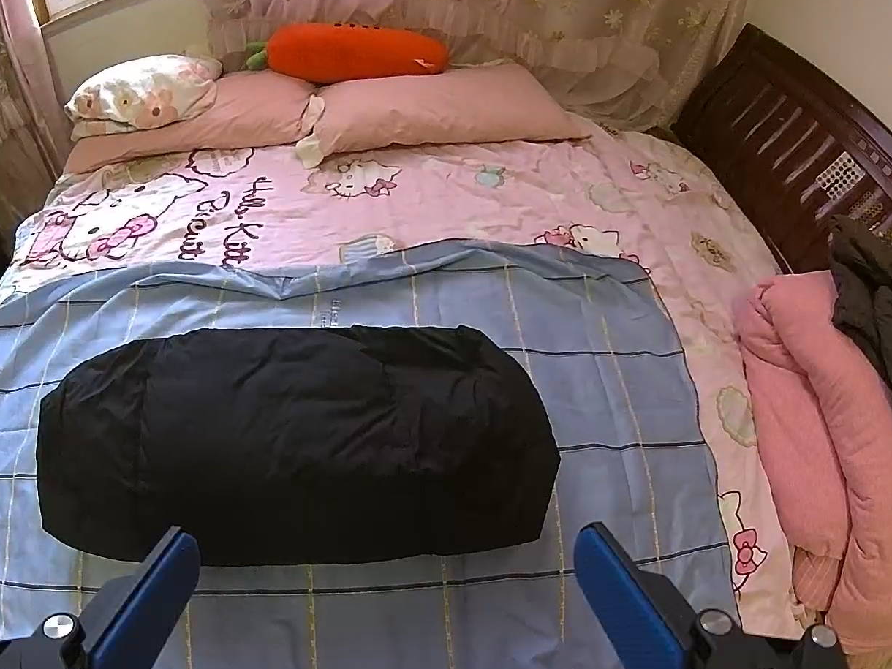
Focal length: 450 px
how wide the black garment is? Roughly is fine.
Approximately 0.25 m.
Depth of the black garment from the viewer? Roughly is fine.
0.41 m from the camera.
